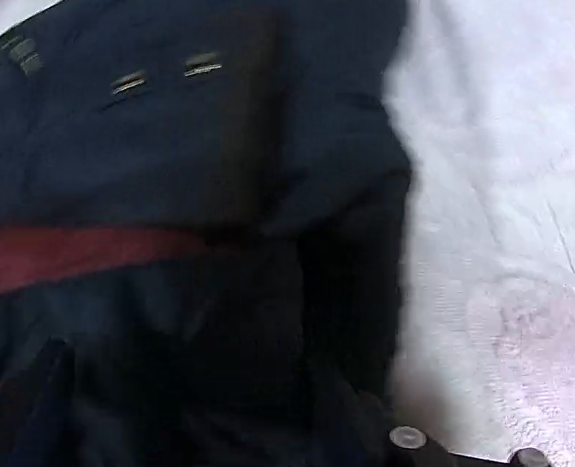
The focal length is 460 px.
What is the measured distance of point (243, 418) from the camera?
0.379ft

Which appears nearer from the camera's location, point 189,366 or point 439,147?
point 189,366

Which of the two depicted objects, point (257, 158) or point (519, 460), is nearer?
point (519, 460)

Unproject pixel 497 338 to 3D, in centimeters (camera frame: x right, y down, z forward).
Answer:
(7.5, 3.6, 14.5)

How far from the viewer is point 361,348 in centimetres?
14.1

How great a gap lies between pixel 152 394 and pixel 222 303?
0.032 m

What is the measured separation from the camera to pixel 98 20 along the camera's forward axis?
0.979ft

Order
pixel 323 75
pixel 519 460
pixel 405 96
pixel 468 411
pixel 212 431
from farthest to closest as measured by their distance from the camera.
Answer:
pixel 405 96 > pixel 323 75 > pixel 468 411 > pixel 212 431 > pixel 519 460

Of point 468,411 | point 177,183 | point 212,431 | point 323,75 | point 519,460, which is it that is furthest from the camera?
point 323,75

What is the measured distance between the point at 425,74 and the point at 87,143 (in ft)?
0.563

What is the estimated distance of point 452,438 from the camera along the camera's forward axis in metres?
0.132

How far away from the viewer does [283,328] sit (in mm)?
125

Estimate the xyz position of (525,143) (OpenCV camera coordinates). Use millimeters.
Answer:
(108, -38, 180)

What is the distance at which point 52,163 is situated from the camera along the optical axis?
0.195 meters

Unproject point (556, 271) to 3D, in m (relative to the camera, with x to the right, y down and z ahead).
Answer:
(0.103, 0.014, 0.150)

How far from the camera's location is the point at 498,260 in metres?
0.160

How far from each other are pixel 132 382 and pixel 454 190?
0.143 metres

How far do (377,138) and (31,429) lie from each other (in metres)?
0.146

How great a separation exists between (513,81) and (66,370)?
0.223m

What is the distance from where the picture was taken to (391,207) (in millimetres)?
159

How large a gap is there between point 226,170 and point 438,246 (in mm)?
86

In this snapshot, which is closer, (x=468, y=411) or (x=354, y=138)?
(x=468, y=411)

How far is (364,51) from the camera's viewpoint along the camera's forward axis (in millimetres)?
192
